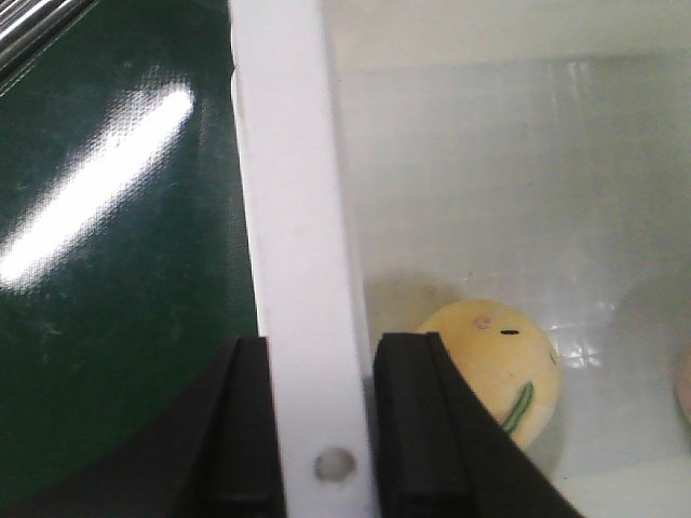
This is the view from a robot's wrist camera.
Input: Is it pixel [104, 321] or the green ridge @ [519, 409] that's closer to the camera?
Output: the green ridge @ [519, 409]
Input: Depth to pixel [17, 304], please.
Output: 37.6 centimetres
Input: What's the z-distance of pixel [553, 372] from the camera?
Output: 25.5 centimetres
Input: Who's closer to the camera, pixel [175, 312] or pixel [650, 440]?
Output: pixel [650, 440]
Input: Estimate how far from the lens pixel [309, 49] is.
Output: 8.9 centimetres
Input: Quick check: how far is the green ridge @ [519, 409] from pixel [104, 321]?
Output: 28.2 centimetres
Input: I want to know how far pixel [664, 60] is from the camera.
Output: 34.9 centimetres
